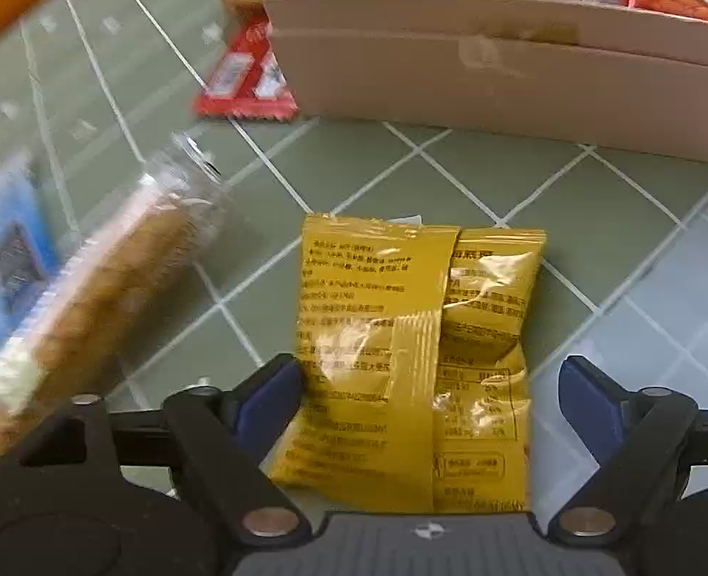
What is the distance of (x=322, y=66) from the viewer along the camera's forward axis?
20.4 cm

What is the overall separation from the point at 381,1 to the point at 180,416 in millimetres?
149

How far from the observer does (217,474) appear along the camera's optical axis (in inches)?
2.77

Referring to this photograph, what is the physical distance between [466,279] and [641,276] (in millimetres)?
75

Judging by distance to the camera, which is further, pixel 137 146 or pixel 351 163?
pixel 137 146

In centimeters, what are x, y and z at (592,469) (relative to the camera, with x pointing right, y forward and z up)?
(7.3, 15.1, -5.9)

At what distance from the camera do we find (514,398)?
0.438 ft

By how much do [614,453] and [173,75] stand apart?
0.300 metres

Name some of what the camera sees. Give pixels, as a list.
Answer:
- yellow packet [415, 364]

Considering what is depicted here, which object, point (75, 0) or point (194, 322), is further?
point (75, 0)

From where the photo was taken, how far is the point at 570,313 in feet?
0.569

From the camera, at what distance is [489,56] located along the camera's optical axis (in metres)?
0.166

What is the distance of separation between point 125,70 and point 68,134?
55 millimetres

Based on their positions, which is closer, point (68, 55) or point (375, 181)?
point (375, 181)

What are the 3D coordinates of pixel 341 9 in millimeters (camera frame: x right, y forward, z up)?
(-7, 175, 99)

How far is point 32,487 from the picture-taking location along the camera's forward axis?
0.200ft

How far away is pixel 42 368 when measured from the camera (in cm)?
18.6

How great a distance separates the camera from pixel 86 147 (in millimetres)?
281
